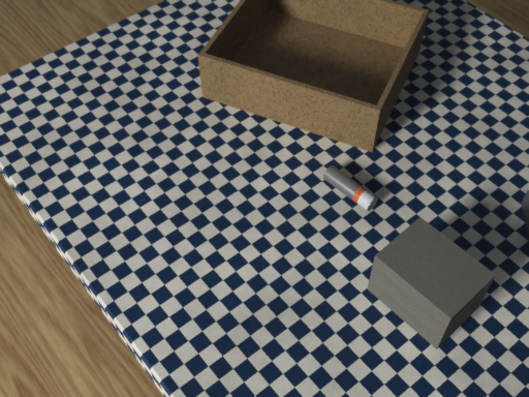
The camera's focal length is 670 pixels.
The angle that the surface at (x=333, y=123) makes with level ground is 90°.
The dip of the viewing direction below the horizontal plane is 53°.
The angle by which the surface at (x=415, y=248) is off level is 0°.
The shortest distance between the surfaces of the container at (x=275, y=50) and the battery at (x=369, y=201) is 4 cm.
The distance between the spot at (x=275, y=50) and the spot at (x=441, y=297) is 33 cm.
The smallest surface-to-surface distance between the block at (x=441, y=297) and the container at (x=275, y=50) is 11 cm.
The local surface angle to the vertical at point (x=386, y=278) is 0°.
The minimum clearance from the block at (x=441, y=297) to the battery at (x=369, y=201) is 5 cm.
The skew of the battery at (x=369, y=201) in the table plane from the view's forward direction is 45°.
